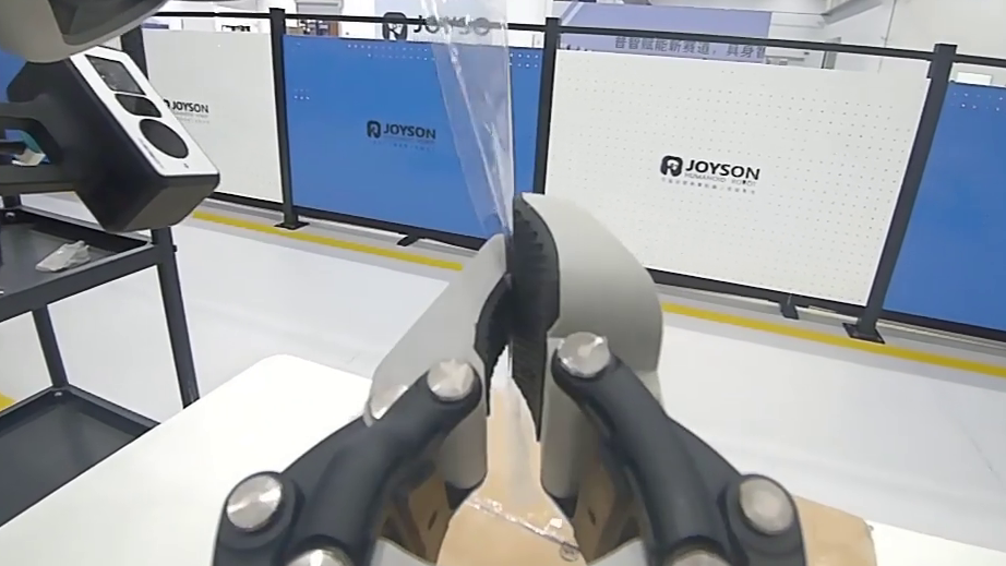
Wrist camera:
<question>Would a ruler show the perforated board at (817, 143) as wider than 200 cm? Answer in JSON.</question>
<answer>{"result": false}</answer>
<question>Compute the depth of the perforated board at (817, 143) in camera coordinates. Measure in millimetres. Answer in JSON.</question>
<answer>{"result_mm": 2109}</answer>
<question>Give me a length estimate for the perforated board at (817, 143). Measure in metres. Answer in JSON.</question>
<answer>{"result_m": 1.448}</answer>
